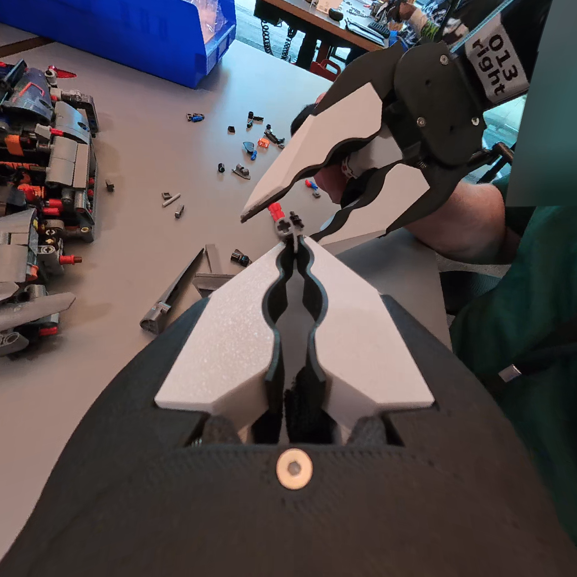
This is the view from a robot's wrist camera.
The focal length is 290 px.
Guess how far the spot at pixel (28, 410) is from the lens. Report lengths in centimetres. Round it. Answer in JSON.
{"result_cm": 17}
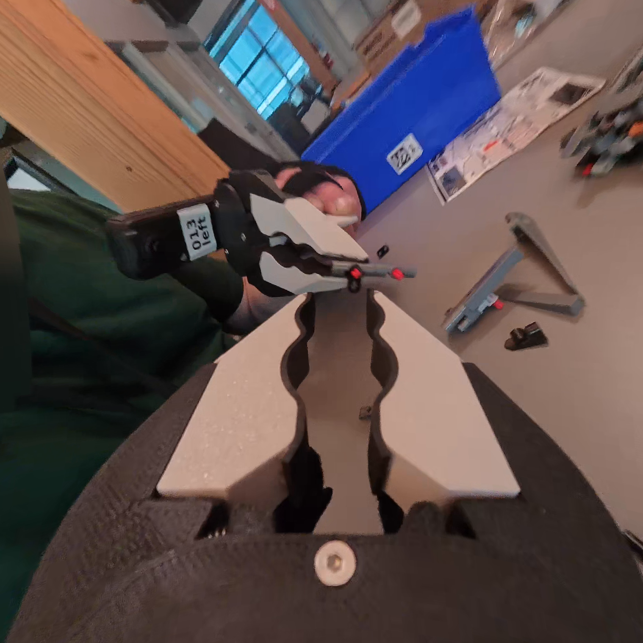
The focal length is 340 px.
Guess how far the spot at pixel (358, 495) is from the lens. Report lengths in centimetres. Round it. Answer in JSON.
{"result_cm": 21}
